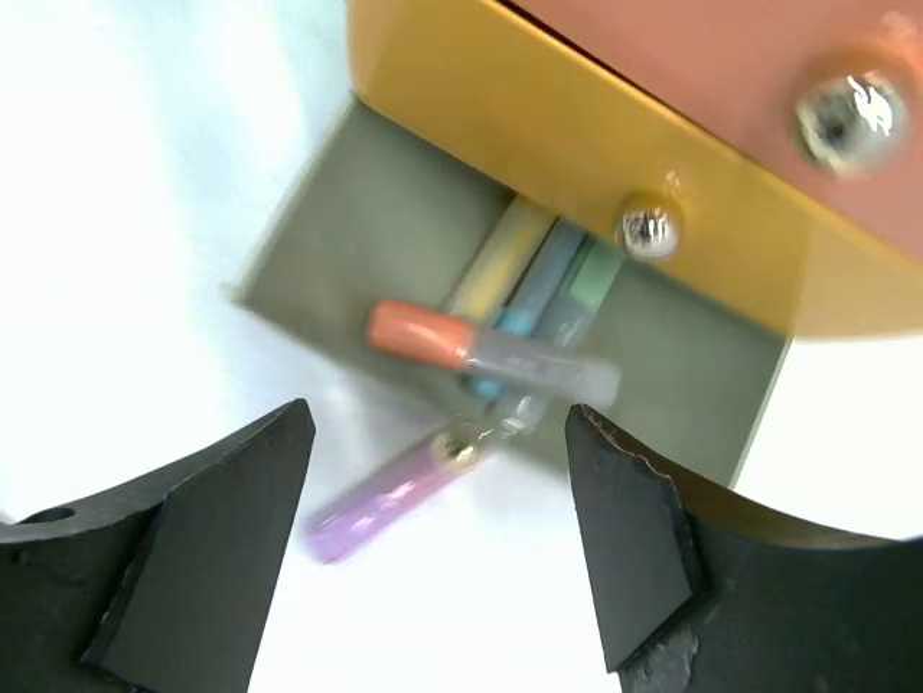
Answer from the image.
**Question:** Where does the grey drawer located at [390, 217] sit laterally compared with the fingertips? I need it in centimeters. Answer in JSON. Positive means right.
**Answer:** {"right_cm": -2.6}

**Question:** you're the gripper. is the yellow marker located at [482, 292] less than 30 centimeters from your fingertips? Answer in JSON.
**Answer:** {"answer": true}

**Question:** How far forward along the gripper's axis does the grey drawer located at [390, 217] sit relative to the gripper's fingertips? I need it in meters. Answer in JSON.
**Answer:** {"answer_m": 0.123}

